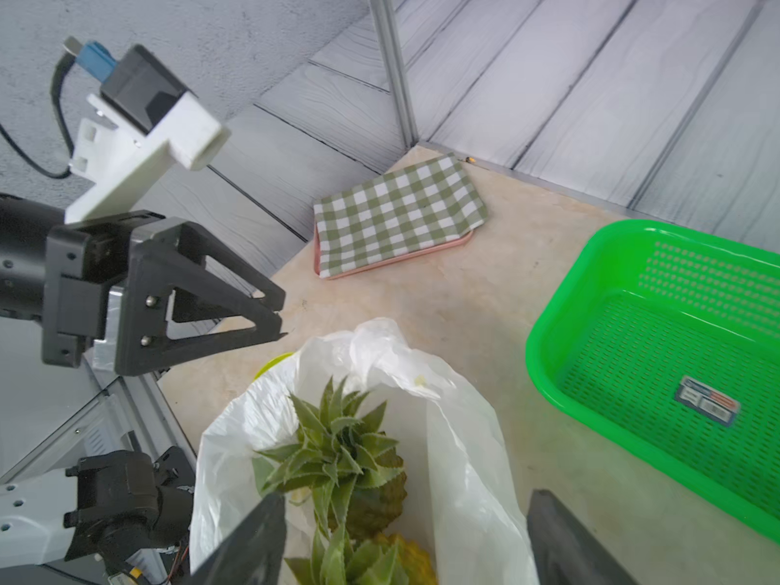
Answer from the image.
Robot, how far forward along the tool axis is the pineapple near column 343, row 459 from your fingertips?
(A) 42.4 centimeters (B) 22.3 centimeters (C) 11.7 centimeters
C

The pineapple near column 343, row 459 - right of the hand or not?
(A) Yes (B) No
B

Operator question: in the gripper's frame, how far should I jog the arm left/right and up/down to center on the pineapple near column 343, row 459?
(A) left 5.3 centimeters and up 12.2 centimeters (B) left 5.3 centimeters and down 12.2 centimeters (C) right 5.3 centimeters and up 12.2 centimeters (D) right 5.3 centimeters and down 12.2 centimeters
B

